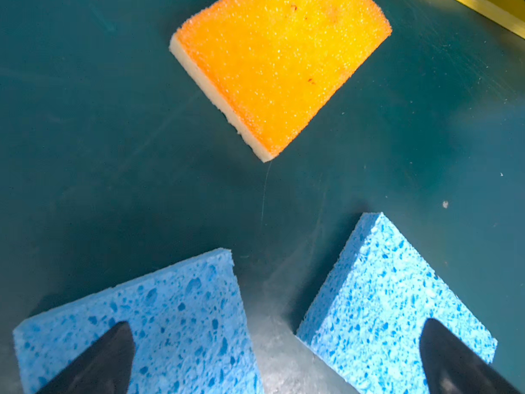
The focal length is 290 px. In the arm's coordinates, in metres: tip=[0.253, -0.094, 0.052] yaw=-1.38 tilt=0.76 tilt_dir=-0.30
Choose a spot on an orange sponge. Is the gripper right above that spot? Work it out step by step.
Orange sponge: at (280, 44)
Where the gripper would land: (241, 303)
Offset right in the image ≈ 0.013 m
Offset up in the image ≈ 0.111 m
Image right, in the arm's axes = (cos(yaw), sin(yaw)) = (cos(-1.38), sin(-1.38)) = (0.190, -0.982)
Image up, in the arm's axes = (-sin(yaw), cos(yaw)) = (0.982, 0.190)
Move = offset right × image right + offset up × image up = 0.013 × (0.190, -0.982) + 0.111 × (0.982, 0.190) = (0.111, 0.008) m
Target = tip + move = (0.253, -0.094) + (0.111, 0.008) = (0.364, -0.086) m
Distance to move = √(0.111² + 0.008²) = 0.111 m
Lined up (within 0.02 m)? 0.111 ≥ 0.02, so no
